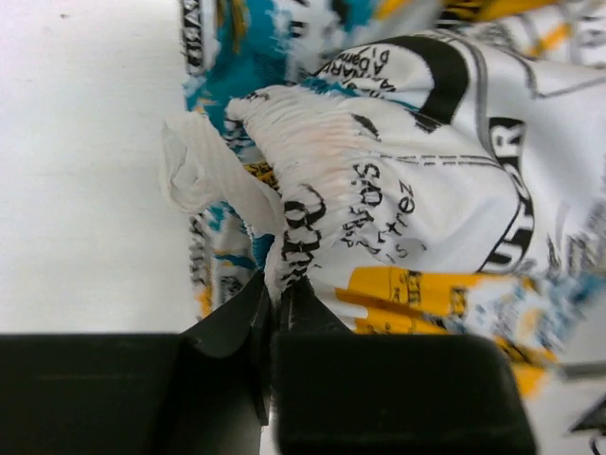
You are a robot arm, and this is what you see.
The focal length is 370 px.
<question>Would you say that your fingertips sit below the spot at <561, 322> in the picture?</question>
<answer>No.</answer>
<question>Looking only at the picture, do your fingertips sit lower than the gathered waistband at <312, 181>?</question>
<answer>Yes.</answer>
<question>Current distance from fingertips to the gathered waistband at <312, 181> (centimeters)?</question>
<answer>4.9 centimeters.</answer>
